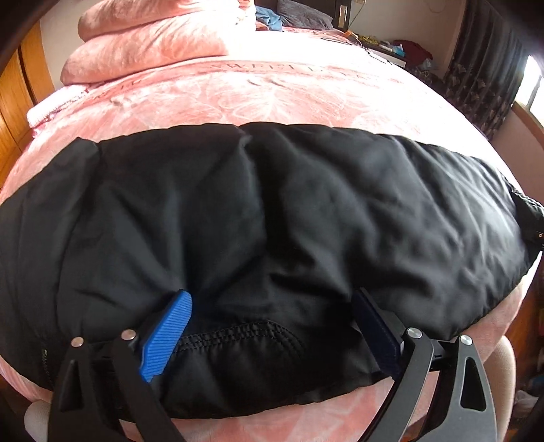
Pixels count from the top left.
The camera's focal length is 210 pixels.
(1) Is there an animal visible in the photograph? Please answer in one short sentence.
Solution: No, there is no animal visible.
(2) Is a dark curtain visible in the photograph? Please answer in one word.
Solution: Yes
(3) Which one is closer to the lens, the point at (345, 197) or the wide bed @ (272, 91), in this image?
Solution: point at (345, 197)
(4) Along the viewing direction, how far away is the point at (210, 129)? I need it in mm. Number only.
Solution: 137
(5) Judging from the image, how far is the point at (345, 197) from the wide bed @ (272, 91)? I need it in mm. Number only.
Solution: 229
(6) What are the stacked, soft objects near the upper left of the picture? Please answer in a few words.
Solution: Pink pillows
